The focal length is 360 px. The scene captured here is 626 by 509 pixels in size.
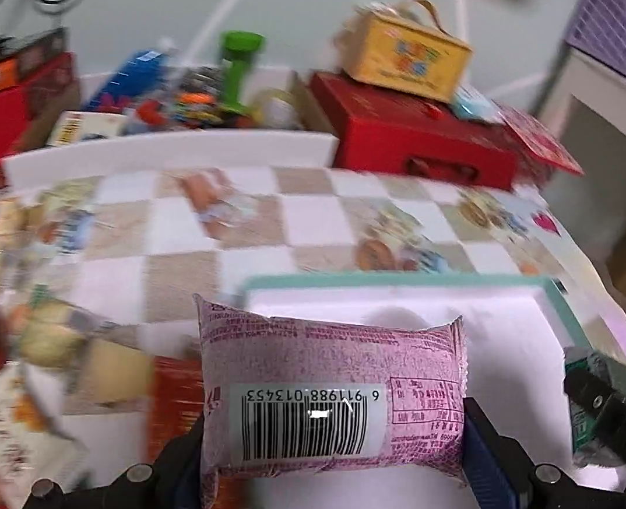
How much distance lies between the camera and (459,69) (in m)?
0.57

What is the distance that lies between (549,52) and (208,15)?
0.76 m

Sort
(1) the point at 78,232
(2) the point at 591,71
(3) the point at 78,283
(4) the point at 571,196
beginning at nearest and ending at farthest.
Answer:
(3) the point at 78,283, (1) the point at 78,232, (2) the point at 591,71, (4) the point at 571,196

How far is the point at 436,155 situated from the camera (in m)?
0.51

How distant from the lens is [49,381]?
182mm

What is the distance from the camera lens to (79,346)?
19.3cm

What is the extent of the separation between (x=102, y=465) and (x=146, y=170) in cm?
29.0

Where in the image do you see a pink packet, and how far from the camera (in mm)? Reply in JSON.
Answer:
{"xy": [330, 375], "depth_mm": 87}

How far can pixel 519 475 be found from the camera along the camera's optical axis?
6.1cm

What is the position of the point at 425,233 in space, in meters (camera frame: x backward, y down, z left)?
(-0.361, -0.024, -0.116)

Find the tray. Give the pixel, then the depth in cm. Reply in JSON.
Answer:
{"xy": [552, 294], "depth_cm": 29.8}

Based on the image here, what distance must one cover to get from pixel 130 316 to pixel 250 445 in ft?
0.65

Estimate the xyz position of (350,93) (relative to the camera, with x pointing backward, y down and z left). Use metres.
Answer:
(-0.541, -0.264, -0.055)

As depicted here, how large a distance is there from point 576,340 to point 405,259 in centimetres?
18.5

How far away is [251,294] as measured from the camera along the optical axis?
0.807 ft

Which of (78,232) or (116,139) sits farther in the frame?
(116,139)

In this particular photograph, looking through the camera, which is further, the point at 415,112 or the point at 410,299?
the point at 415,112

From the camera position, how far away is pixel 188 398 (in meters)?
0.19

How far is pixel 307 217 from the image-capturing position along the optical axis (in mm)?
340
